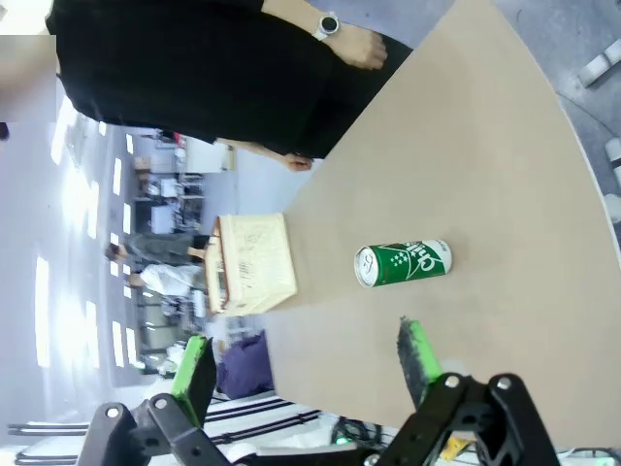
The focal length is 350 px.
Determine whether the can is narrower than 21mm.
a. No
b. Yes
a

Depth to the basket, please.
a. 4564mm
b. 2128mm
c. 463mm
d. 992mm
d

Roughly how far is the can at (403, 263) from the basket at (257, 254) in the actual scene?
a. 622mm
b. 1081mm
a

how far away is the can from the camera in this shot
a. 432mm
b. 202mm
a

